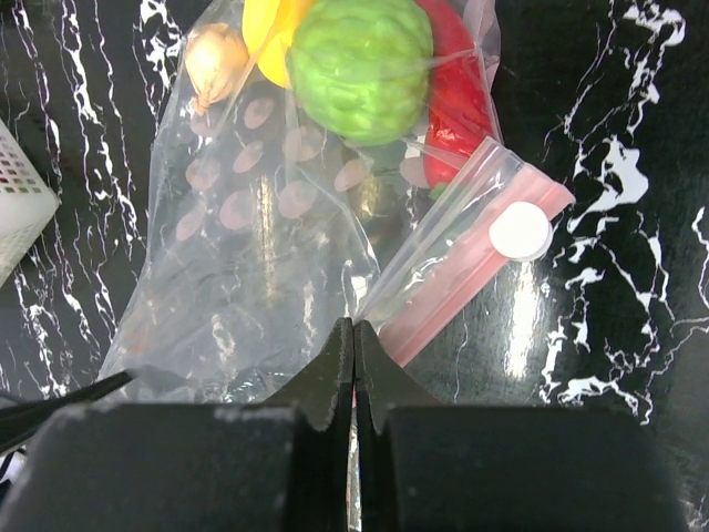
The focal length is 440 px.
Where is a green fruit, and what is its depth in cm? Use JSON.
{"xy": [360, 54], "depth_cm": 19.4}
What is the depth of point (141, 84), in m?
0.37
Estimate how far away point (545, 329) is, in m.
0.29
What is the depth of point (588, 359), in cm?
28.7
